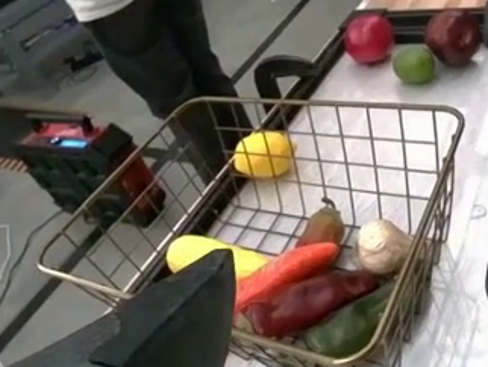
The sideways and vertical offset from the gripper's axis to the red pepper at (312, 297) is 1.3 cm to the left and 14.3 cm down.
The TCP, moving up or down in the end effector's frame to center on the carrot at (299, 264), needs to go 13.5 cm down.
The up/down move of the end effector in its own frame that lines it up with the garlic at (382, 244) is 12.6 cm down.
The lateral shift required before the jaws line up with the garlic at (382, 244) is 4.4 cm to the right.
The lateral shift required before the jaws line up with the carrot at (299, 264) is 2.4 cm to the left.
